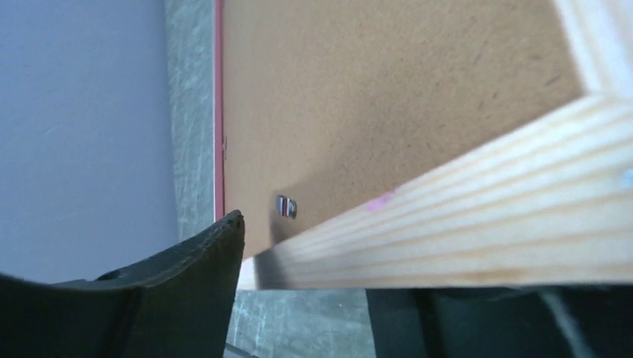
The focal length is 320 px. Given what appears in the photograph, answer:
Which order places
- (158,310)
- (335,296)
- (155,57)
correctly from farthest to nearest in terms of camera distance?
(155,57) > (335,296) > (158,310)

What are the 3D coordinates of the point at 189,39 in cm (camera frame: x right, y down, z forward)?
(-21.0, -23.5, 53.2)

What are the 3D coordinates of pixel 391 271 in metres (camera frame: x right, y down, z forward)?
(0.018, 0.021, 0.075)

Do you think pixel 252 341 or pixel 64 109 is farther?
pixel 64 109

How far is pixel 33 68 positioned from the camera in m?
0.487

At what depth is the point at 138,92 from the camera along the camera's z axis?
1.922 ft

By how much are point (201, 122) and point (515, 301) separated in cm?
51.2

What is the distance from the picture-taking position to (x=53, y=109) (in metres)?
0.496

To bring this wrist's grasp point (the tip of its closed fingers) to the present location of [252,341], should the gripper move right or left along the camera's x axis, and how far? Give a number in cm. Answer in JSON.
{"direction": "left", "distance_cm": 7.2}

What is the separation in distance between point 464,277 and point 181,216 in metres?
0.569

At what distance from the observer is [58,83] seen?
50.5cm

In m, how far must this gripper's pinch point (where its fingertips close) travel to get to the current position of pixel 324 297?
0.183

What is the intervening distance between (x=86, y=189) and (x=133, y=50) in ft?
0.884

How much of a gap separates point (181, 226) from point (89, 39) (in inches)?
14.05

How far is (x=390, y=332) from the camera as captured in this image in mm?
88

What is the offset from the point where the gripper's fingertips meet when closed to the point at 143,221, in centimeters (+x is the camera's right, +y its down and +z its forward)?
(-29.3, 5.4, 40.8)

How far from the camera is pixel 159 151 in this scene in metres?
0.593

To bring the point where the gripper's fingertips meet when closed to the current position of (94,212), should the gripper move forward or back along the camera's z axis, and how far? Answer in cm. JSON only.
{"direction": "forward", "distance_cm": 36.1}

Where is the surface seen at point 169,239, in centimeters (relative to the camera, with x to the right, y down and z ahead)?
(-26.4, 10.7, 58.2)

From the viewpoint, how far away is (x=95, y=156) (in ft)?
1.716

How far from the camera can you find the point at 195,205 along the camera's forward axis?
517 millimetres

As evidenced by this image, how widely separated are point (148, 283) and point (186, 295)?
17 millimetres

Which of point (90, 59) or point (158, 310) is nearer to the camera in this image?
point (158, 310)

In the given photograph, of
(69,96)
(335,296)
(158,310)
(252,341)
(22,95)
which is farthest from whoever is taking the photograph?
(69,96)

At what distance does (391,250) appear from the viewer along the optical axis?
0.075 m

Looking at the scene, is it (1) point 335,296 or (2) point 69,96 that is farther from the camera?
(2) point 69,96

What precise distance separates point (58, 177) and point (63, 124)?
84mm
